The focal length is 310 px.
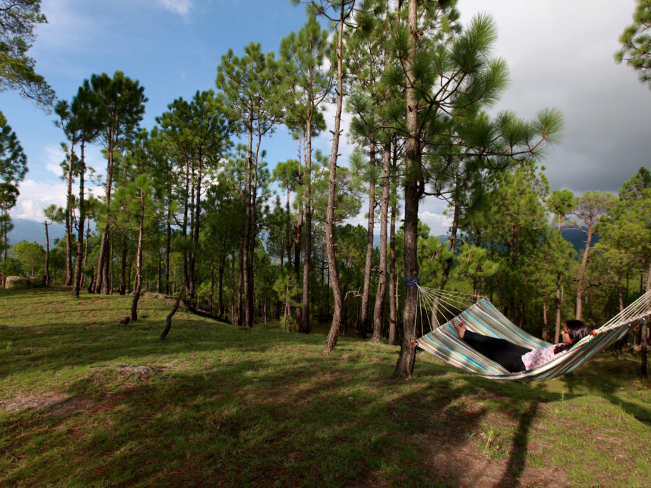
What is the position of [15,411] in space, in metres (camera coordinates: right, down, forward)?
(-2.79, 1.51, 2.89)

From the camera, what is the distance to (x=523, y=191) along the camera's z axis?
40.1ft

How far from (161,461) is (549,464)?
9.61ft

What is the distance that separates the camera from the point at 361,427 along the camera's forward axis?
2.80 metres

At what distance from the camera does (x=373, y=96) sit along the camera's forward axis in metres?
6.73

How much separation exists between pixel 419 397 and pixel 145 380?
3.13m

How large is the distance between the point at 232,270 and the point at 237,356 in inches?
461

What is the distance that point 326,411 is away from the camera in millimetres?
3081

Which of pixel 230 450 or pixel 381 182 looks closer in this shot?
pixel 230 450

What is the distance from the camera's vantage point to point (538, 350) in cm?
429

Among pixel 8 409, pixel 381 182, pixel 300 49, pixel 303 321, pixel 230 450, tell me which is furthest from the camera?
pixel 303 321

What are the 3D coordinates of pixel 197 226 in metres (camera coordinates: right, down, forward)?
(-4.92, -0.66, 12.15)

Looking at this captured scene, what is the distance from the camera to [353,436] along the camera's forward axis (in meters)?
2.62

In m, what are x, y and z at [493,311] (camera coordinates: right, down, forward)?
(2.80, 1.12, 5.07)

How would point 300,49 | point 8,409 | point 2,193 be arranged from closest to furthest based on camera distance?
point 8,409
point 300,49
point 2,193

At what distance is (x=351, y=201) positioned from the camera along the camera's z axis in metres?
9.15

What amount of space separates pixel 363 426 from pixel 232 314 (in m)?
15.0

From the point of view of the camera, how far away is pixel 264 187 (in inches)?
484

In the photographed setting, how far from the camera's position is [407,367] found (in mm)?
4146

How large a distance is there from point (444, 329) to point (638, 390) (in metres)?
5.90

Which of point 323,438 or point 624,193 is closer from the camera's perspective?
point 323,438

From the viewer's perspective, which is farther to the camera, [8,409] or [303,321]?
[303,321]

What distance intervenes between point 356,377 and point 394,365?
1059 mm
